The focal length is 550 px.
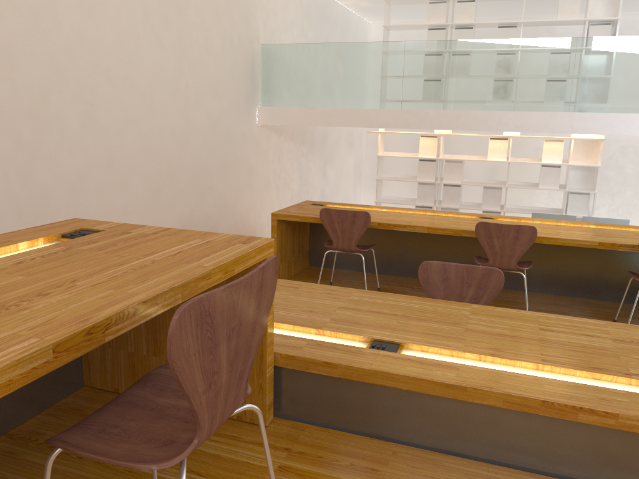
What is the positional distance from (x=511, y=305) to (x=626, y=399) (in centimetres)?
268

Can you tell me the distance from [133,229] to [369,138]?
1065cm

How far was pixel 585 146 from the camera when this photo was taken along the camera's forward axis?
7193 millimetres

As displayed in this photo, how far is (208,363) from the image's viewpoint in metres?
0.93

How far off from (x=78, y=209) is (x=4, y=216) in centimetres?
66

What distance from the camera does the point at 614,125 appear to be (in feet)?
18.8

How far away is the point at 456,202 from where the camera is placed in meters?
7.66

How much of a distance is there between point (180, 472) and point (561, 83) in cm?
606

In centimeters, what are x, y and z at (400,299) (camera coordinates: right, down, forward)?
(34, 25, 232)

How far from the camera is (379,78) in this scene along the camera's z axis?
21.5ft

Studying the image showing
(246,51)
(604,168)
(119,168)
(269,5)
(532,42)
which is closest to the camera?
(119,168)

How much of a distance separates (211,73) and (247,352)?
17.6 ft

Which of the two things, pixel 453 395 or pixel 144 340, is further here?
pixel 144 340

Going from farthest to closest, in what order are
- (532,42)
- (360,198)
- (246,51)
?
1. (360,198)
2. (246,51)
3. (532,42)

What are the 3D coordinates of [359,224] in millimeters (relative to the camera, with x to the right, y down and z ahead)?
(291, -106, 4000)

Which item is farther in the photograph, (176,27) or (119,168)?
(176,27)

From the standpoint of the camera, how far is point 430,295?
262 cm

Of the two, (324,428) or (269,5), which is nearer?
(324,428)

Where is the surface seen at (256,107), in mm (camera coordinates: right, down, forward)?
(-796, -1675, 7025)

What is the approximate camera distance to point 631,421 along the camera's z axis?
4.75 ft

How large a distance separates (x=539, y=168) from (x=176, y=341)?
36.9 feet

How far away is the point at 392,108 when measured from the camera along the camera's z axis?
6.57m

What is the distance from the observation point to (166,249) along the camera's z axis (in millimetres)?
1511
